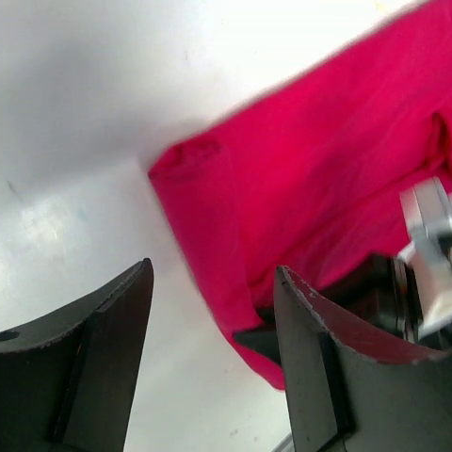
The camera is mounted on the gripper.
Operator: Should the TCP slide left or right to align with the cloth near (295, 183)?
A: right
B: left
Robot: A: right
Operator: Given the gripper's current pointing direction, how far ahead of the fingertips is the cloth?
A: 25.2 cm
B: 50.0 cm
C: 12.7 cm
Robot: C: 12.7 cm
